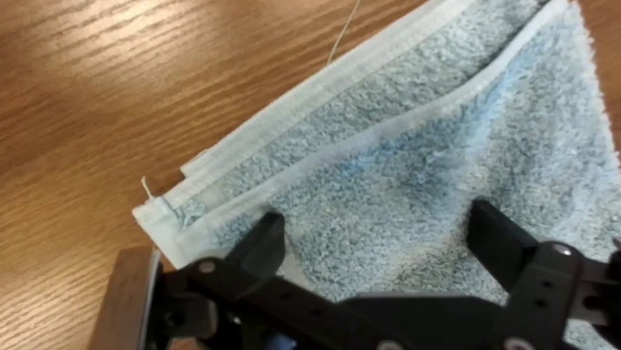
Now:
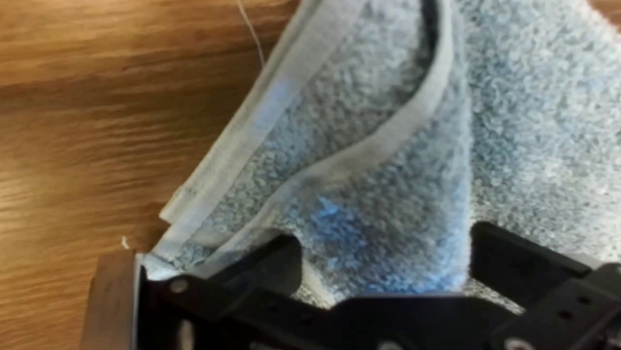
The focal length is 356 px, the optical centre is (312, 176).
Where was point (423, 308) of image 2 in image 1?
on the gripper
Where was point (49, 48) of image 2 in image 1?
out of view
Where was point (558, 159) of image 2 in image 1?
out of view
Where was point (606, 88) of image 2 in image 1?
out of view
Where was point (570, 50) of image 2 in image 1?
out of view
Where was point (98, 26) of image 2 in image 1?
out of view
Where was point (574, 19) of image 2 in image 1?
out of view
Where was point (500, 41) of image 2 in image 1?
out of view
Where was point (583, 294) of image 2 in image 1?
on the gripper
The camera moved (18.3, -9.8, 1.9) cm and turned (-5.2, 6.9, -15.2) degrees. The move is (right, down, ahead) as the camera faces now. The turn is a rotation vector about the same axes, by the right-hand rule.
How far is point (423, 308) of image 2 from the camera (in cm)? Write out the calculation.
Match in image 1: it moves with the camera, so can't triangulate
Depth by eye ≈ 8.6 cm
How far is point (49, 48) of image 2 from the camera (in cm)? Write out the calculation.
Match in image 1: out of view, so can't triangulate
Depth by eye ≈ 10.9 cm
